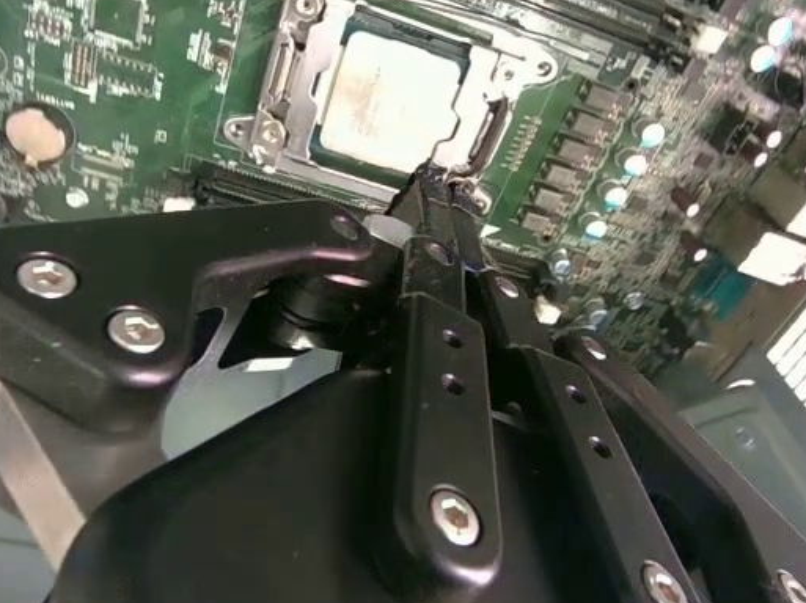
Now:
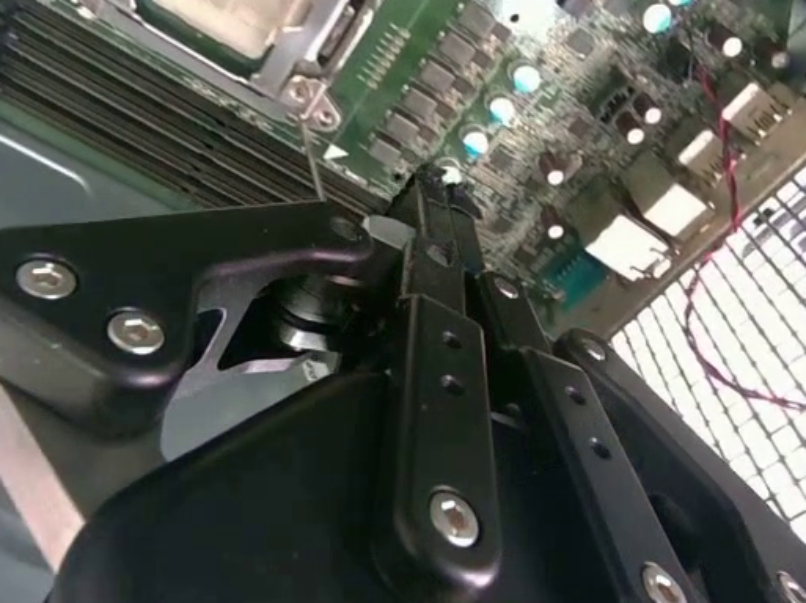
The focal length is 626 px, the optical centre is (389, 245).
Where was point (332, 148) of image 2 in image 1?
[486, 227]
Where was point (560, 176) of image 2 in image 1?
[696, 208]
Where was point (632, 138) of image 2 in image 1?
[758, 162]
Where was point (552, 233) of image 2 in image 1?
[696, 256]
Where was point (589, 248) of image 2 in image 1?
[739, 264]
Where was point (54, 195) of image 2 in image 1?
hidden
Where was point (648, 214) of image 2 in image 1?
[790, 226]
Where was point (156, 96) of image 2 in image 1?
hidden
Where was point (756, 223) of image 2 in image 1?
out of view
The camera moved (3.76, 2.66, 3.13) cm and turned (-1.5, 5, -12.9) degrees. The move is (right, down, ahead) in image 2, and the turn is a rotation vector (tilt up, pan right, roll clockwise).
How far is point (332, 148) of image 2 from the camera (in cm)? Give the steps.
In image 1: (486, 227)
Lens distortion: small
Without the rotation = (486, 227) rotated by (1.5, -5, 12.9) degrees = (435, 227)
Parallax in x = 435 - 332 = 103 px
Pixels from centre = 435 - 389 = 46 px
Depth = (focal length * move right - pixels from centre * move ahead) / parallax = (626 * 3.76 - 46 * 3.13) / 103 = (2353.76 - 143.98) / 103 = 2209.78 / 103 = 21.5 cm
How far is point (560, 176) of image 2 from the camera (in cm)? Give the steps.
In image 1: (696, 208)
Lens distortion: small
Without the rotation = (696, 208) rotated by (1.5, -5, 12.9) degrees = (634, 254)
Parallax in y = 254 - 176 = 78 px
Pixels from centre = 254 - 245 = 9 px
Depth = (focal length * move down - pixels from centre * move ahead) / parallax = (626 * 2.66 - 9 * 3.13) / 78 = (1665.16 - 28.17) / 78 = 1636.99 / 78 = 21.0 cm
